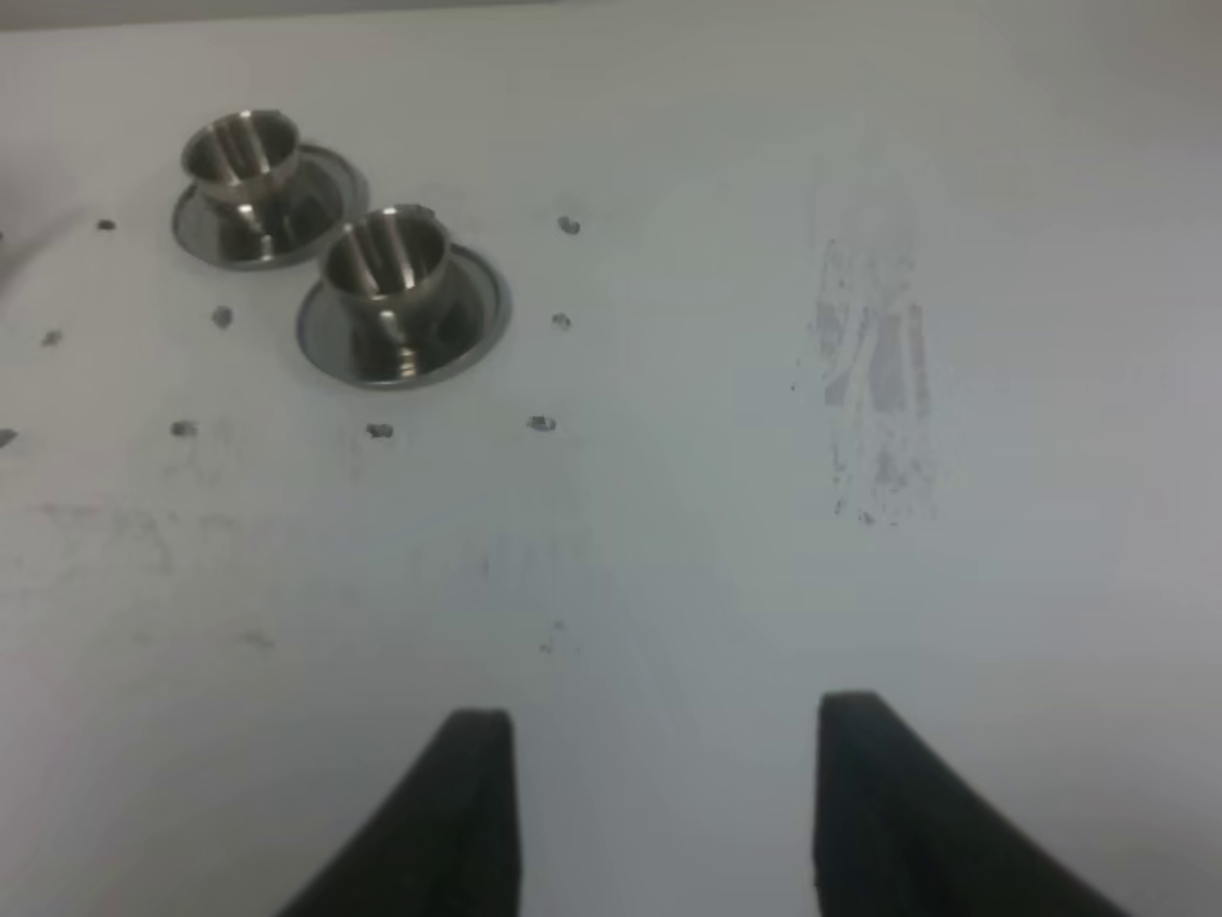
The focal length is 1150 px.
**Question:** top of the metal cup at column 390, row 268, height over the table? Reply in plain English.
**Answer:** Its top is 4.2 centimetres up.

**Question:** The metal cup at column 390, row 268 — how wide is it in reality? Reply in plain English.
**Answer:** Looks like 4.7 centimetres.

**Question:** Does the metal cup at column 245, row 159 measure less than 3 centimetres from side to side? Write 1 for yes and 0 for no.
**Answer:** 0

